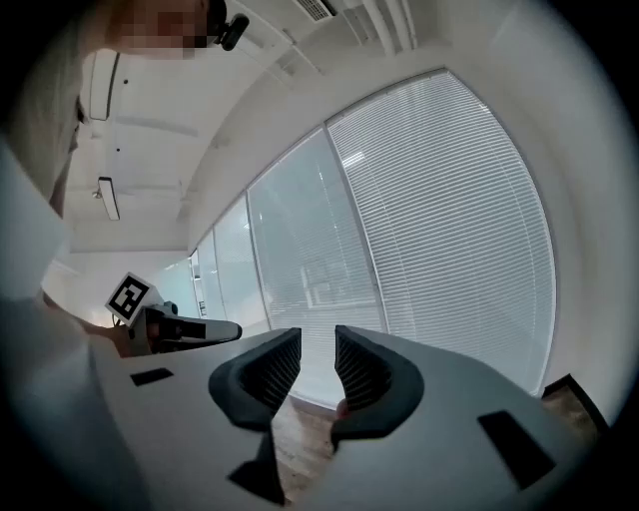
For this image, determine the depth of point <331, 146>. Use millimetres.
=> The camera is 1030 mm from point <331, 146>.
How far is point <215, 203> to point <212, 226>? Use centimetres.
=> That's roughly 47.5 cm.
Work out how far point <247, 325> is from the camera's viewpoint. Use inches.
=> Depth: 68.2 in.
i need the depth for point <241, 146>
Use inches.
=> I'd estimate 60.4 in.
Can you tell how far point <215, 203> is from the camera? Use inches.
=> Looks like 81.7 in.
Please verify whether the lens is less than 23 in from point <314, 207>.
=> No
